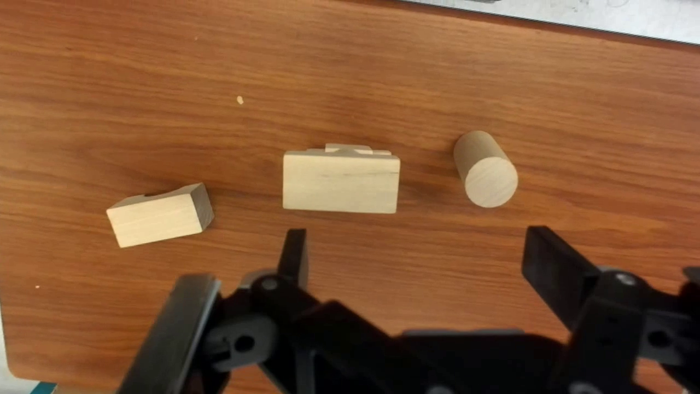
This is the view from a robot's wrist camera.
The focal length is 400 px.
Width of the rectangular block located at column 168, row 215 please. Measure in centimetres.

3.2 centimetres

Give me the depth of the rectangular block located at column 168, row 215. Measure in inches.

11.1 inches

